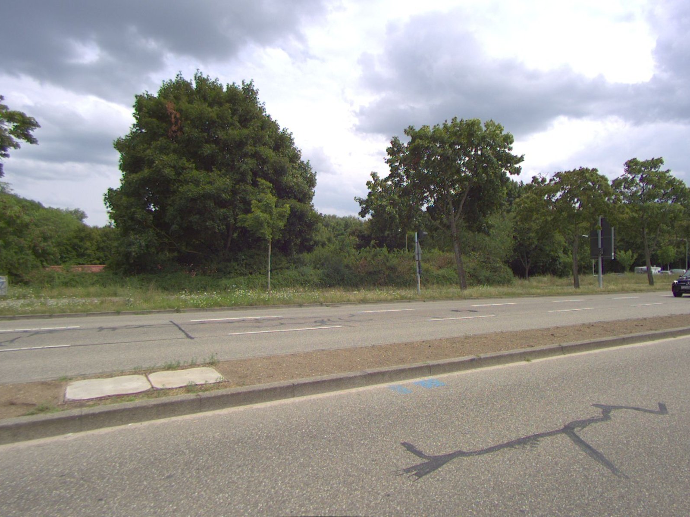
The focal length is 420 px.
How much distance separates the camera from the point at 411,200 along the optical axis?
2887 centimetres

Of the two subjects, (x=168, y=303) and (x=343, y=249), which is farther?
(x=343, y=249)

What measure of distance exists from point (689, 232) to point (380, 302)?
44.9 meters

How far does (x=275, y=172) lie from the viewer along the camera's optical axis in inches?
995

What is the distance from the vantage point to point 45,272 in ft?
68.2

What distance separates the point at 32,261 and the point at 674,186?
48.5m

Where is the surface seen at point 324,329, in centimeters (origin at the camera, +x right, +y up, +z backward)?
(-46, -156, -961)

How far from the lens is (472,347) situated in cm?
656

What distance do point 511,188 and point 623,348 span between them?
6524 cm

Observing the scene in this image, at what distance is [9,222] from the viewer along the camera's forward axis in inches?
847

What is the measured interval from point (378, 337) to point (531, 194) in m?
27.1

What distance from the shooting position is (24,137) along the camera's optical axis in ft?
47.5

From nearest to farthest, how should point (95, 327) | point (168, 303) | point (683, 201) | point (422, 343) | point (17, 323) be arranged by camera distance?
point (422, 343) → point (95, 327) → point (17, 323) → point (168, 303) → point (683, 201)

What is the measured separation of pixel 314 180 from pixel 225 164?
648 cm

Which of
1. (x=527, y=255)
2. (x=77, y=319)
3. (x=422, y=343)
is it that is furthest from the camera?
(x=527, y=255)

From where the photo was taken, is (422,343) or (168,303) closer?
(422,343)

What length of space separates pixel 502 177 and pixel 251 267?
15.3 meters

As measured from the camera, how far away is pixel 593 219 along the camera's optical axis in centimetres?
3439

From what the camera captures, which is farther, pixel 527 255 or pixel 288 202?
pixel 527 255

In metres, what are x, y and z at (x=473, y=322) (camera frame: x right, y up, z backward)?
(3.25, -1.58, -10.93)

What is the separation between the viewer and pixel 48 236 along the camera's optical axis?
76.9ft

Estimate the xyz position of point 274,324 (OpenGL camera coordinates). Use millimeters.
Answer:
(-1770, -1592, -10518)

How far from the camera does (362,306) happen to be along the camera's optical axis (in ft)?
54.0
